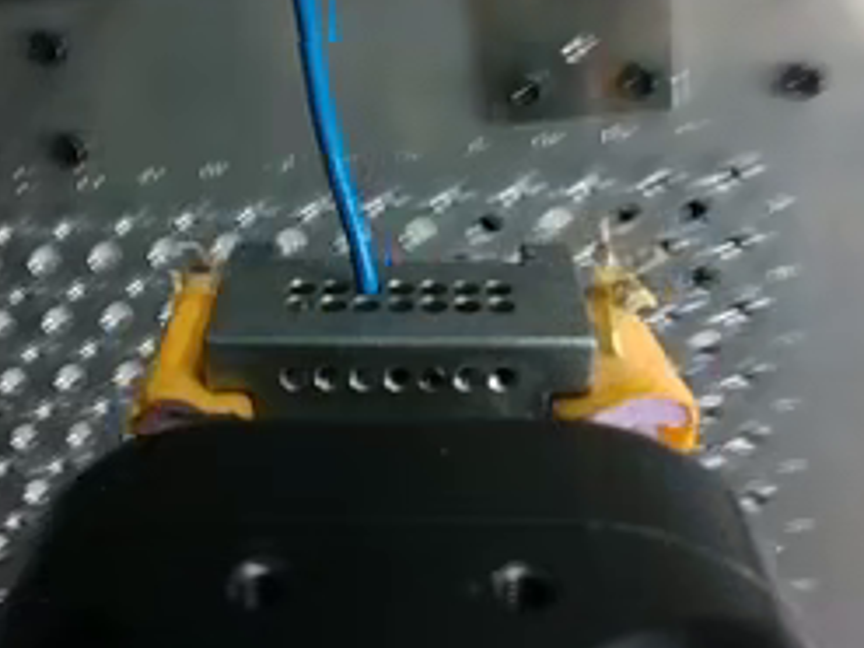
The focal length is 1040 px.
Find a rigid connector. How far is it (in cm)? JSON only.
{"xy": [390, 366], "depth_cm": 11.7}
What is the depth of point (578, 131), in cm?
29.9
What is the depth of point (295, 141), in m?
0.312
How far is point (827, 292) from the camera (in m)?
0.300
